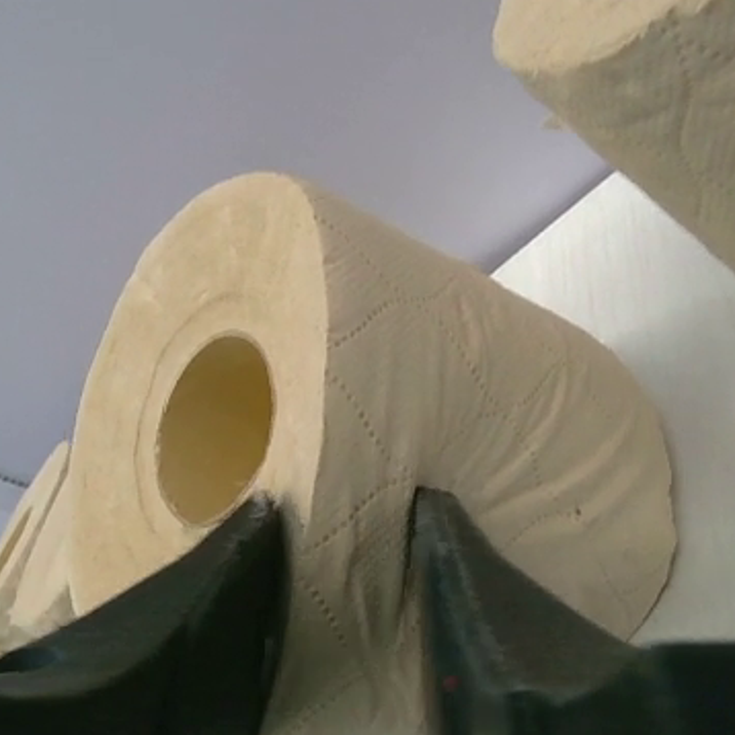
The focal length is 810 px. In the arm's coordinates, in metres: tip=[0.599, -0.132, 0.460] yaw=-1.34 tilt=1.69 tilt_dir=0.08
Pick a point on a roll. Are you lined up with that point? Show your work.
Roll: pixel (294, 354)
Going straight down, the gripper lands at: (348, 507)
Error right in the image ~ 0.017 m (measured parallel to the ground, though from here the point appears left of the landing spot)
Error up in the image ~ 0.007 m
Image right, in the arm's axes = (cos(yaw), sin(yaw)) = (cos(-1.34), sin(-1.34)) = (0.229, -0.973)
Image up, in the arm's axes = (-sin(yaw), cos(yaw)) = (0.973, 0.229)
Move = error right * image right + error up * image up = 0.017 * (0.229, -0.973) + 0.007 * (0.973, 0.229) = (0.011, -0.015) m
New position = tip + move = (0.599, -0.132) + (0.011, -0.015) = (0.610, -0.147) m
Length of the move = sqrt(0.011**2 + (-0.015)**2) = 0.019 m
Lined up (within 0.02 m)? 0.019 < 0.02, so yes
